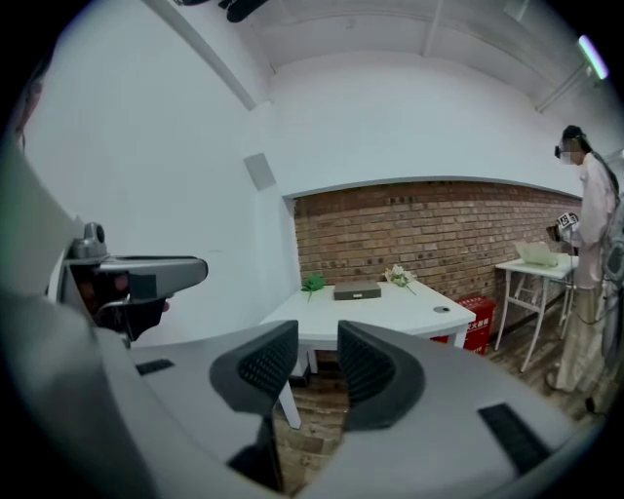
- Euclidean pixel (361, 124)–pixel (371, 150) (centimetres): 24.9
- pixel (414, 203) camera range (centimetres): 92.5
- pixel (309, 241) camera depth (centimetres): 108.1
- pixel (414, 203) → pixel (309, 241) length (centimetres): 82.1
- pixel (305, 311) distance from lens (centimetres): 64.1
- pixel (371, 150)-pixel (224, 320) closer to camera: pixel (224, 320)
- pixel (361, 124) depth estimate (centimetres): 84.8
